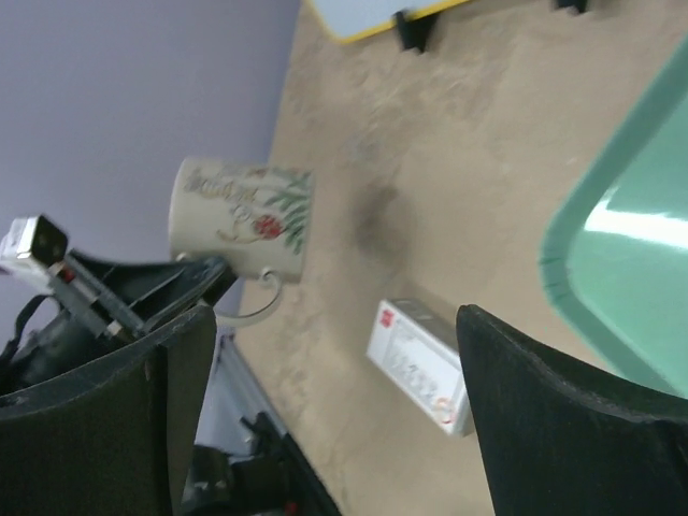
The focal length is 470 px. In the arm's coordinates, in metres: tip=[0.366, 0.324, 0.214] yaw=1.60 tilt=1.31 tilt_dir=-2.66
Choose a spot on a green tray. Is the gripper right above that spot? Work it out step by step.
Green tray: pixel (665, 246)
Where the gripper would land: (643, 324)
Offset right in the image ≈ 0.016 m
Offset up in the image ≈ 0.041 m
Image right, in the arm's axes = (cos(yaw), sin(yaw)) = (cos(1.60), sin(1.60)) = (-0.029, 1.000)
Image up, in the arm's axes = (-sin(yaw), cos(yaw)) = (-1.000, -0.029)
Move = offset right · image right + offset up · image up = 0.016 · (-0.029, 1.000) + 0.041 · (-1.000, -0.029) = (-0.041, 0.015) m
Goal = tip + move = (0.366, 0.324) + (-0.041, 0.015) = (0.325, 0.339) m
Distance to move = √((-0.041)² + 0.015²) = 0.044 m
Lined up (within 0.02 m)? 0.044 ≥ 0.02, so no
